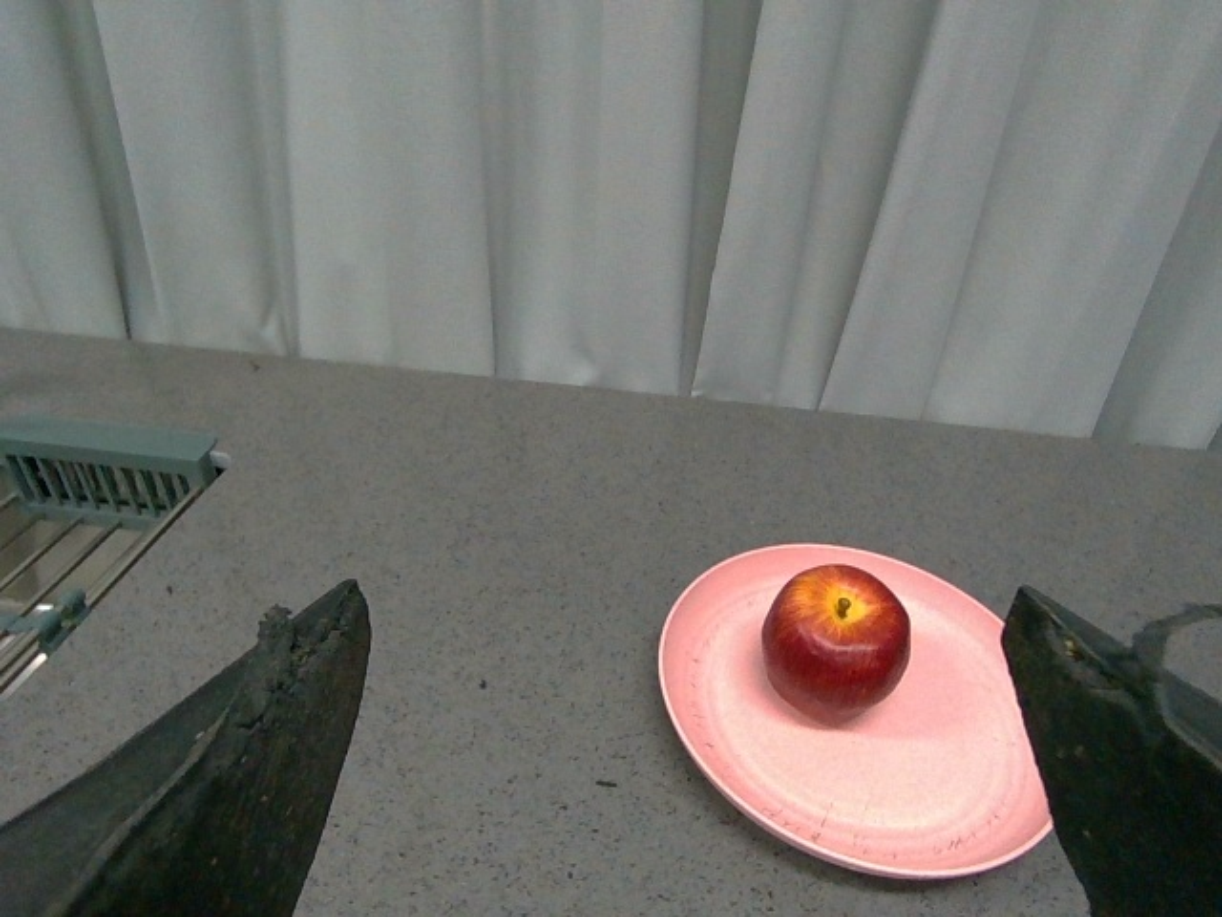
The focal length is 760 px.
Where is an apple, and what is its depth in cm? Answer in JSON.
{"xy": [839, 640], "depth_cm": 39.4}
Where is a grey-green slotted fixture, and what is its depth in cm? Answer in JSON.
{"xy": [105, 469], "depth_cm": 64.5}
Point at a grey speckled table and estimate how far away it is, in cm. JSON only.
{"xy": [499, 518], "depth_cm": 58.0}
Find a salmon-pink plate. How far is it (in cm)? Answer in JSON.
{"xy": [898, 784], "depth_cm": 39.9}
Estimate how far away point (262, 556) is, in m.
0.532
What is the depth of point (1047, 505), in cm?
63.6
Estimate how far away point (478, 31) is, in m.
0.613
